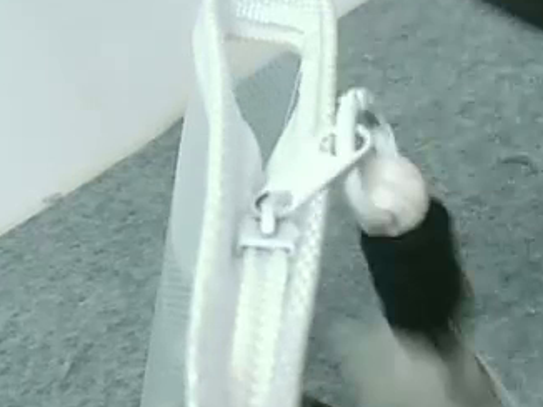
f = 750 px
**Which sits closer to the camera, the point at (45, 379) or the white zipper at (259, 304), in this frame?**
the white zipper at (259, 304)

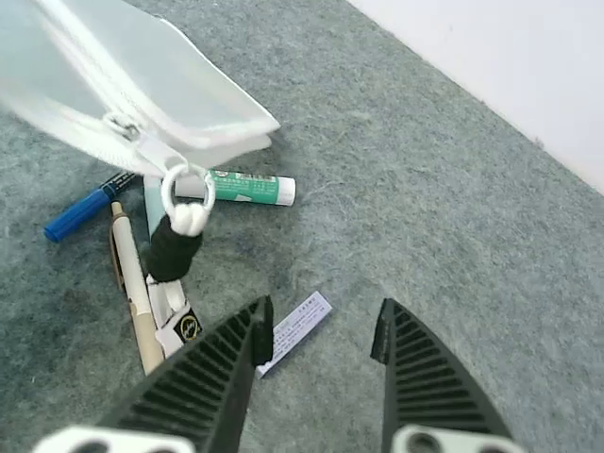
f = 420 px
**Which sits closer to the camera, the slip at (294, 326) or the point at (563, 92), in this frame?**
the slip at (294, 326)

